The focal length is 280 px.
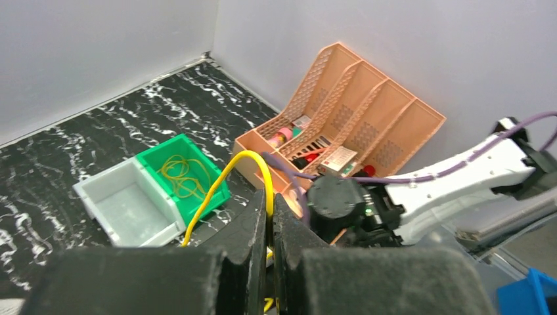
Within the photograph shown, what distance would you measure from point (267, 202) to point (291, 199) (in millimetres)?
569

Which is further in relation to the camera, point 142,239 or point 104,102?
point 104,102

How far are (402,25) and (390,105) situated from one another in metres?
0.184

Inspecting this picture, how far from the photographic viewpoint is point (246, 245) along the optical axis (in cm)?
7.5

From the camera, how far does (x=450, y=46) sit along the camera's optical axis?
0.595 m

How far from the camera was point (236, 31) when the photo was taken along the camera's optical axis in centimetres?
91.4

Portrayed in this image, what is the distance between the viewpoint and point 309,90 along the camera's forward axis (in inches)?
32.13

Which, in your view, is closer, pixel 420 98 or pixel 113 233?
pixel 113 233

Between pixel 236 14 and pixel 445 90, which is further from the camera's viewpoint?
pixel 236 14

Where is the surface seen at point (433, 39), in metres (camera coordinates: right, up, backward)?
(0.345, 0.262, -0.606)

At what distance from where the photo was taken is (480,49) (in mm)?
567

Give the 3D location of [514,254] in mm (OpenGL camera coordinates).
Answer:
(704, -276, -818)

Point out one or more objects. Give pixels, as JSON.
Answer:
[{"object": "cable", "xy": [253, 156]}]

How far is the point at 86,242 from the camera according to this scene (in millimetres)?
532

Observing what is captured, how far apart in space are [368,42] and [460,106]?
0.853 feet

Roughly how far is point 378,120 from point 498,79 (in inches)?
10.39

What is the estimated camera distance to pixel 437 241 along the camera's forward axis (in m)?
0.775

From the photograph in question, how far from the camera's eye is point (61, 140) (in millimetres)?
646
